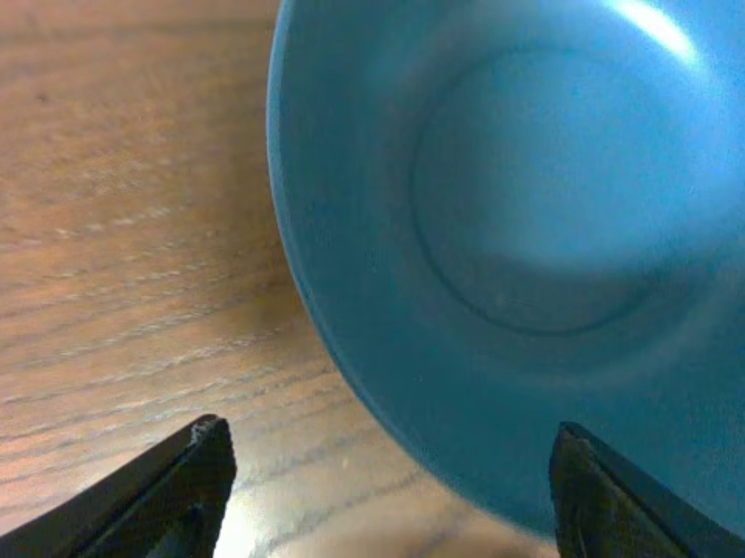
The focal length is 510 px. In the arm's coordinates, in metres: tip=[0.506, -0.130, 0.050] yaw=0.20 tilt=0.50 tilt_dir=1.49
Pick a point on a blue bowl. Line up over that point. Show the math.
Blue bowl: pixel (581, 171)
Spot straight below the gripper: (355, 401)
Offset right in the image ≈ 0.073 m
Offset up in the image ≈ 0.074 m
Image right, in the arm's axes = (cos(yaw), sin(yaw)) = (cos(0.20), sin(0.20)) = (0.980, 0.199)
Image up, in the arm's axes = (-sin(yaw), cos(yaw)) = (-0.199, 0.980)
Move = offset right × image right + offset up × image up = 0.073 × (0.980, 0.199) + 0.074 × (-0.199, 0.980) = (0.057, 0.087) m
New position = tip + move = (0.506, -0.130) + (0.057, 0.087) = (0.563, -0.043) m
Length of the move = √(0.057² + 0.087²) = 0.104 m
Lined up to begin with (within 0.02 m)? 0.104 ≥ 0.02, so no
